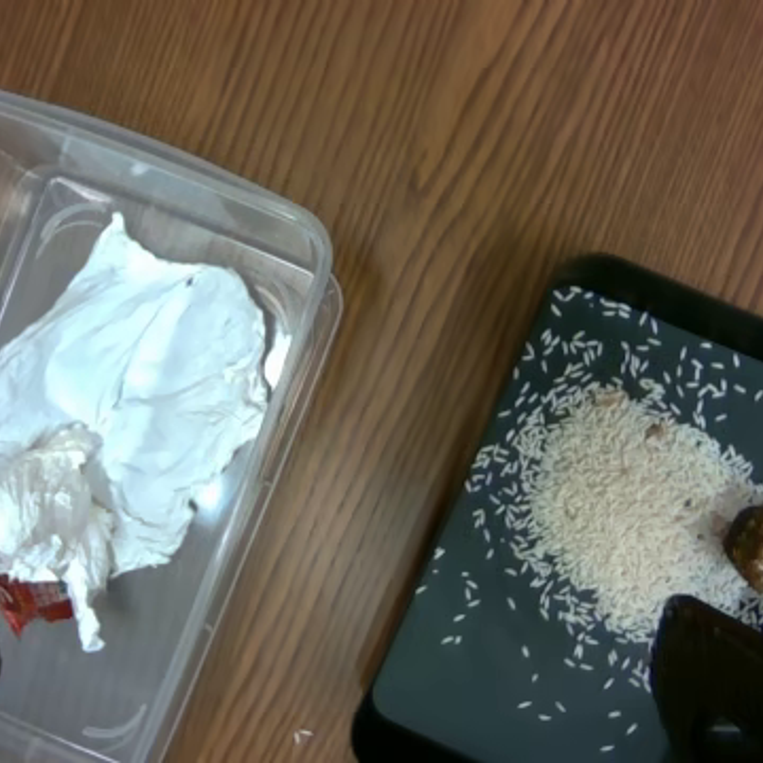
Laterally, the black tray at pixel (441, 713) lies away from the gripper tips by 63 millimetres to the right.
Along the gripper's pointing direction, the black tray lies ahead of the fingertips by 186 millimetres.
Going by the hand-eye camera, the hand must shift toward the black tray down.
